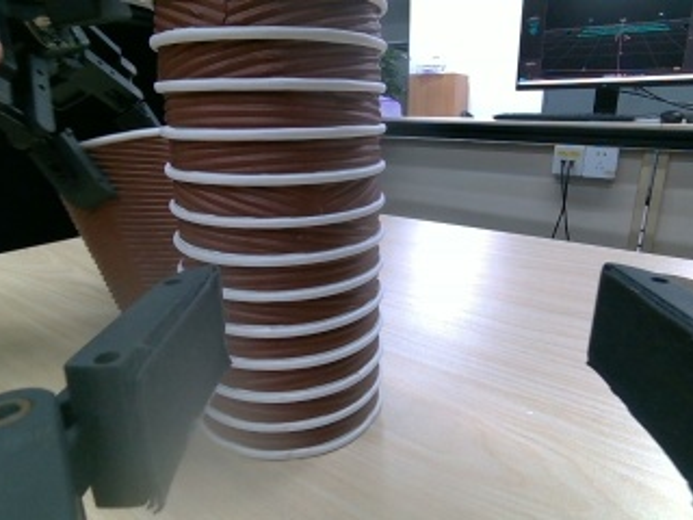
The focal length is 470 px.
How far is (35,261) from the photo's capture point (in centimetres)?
45.5

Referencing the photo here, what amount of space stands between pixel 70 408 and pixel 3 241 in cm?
129.7

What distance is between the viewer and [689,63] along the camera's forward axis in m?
1.401

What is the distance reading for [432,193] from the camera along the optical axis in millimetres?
1650

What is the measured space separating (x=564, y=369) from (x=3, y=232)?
126.5 cm

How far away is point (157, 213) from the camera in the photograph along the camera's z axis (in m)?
0.272

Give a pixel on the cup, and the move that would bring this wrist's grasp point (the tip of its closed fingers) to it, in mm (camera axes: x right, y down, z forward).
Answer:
(131,217), offset (-136, -30, 160)

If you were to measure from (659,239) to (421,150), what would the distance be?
0.785 m

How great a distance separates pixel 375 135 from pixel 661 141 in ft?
4.278

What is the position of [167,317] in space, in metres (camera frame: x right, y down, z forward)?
(-0.030, 0.010, 0.080)

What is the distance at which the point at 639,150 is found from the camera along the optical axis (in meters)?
1.255

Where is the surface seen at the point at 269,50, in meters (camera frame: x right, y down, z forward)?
(-0.024, -0.065, 0.147)

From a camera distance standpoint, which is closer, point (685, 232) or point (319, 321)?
point (319, 321)

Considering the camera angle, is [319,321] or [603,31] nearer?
[319,321]

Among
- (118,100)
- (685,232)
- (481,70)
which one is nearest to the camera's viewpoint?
(118,100)

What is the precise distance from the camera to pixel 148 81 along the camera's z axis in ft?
4.239

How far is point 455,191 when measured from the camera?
1.598m

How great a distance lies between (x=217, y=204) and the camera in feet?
0.536
